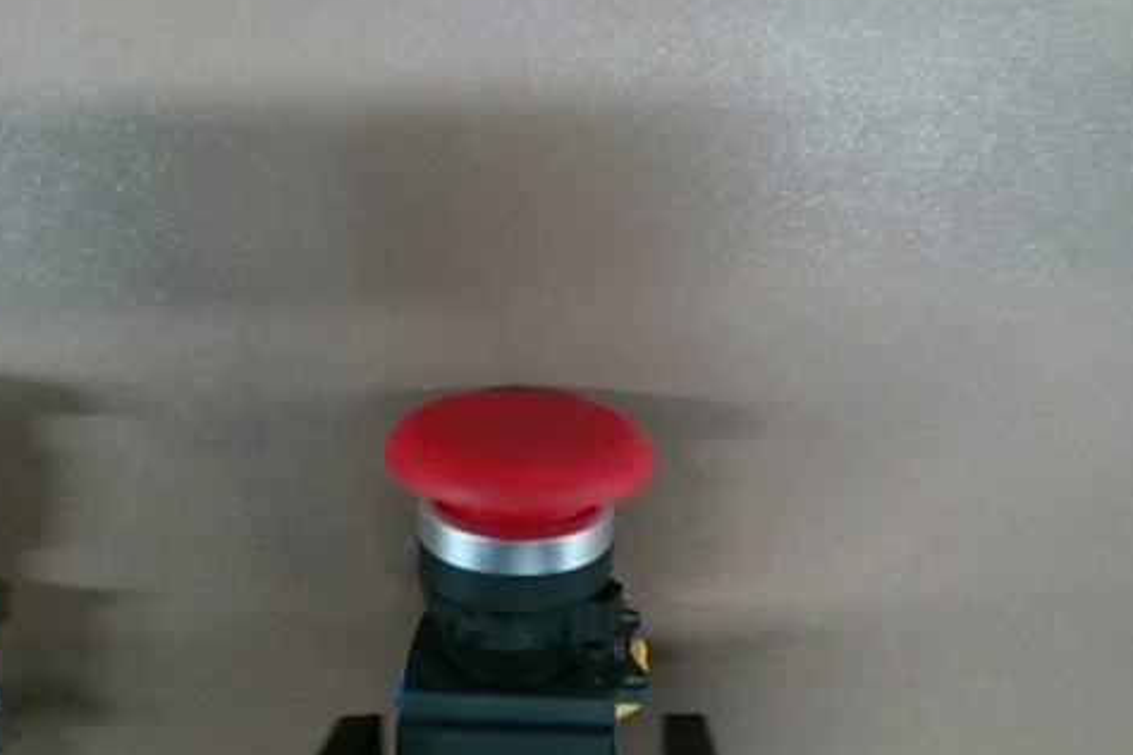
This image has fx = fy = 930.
will need to grip the red button, how wide is it
Answer:
0.038m
Guess how far the red button is from the lens.
Answer:
0.129m
